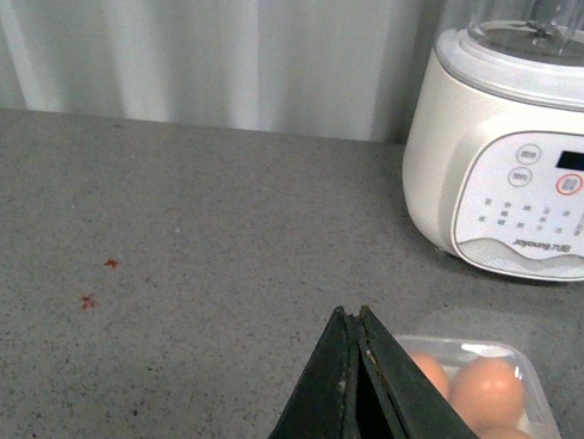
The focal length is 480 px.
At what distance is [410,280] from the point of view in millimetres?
421

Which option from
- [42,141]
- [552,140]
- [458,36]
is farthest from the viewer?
[42,141]

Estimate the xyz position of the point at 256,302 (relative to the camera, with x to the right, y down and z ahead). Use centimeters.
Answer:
(-2.9, 6.8, 39.0)

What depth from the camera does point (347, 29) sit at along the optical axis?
56.9cm

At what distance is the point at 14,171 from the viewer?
1.794ft

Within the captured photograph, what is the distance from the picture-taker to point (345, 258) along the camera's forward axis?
442mm

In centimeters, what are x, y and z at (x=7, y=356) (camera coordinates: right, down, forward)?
(-20.0, 9.6, 33.5)

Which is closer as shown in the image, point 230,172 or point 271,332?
point 271,332

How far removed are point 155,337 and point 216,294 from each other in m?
0.062

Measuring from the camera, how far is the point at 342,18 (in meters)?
0.563

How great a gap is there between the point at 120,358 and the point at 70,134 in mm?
402

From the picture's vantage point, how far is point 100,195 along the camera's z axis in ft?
1.691

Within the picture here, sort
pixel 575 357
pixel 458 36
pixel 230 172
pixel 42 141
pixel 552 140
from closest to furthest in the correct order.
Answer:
pixel 552 140
pixel 575 357
pixel 458 36
pixel 230 172
pixel 42 141

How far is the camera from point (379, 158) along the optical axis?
621mm

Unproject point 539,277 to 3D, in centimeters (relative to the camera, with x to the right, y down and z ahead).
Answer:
(21.3, 5.0, 40.2)

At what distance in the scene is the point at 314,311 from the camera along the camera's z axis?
38.3 cm

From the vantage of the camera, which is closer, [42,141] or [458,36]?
[458,36]

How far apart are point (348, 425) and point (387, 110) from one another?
590 millimetres

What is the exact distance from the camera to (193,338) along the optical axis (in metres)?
0.356

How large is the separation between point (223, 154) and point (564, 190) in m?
0.393

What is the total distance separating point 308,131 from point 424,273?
0.295m

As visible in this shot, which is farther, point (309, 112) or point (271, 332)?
point (309, 112)

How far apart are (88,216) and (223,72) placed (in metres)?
0.259
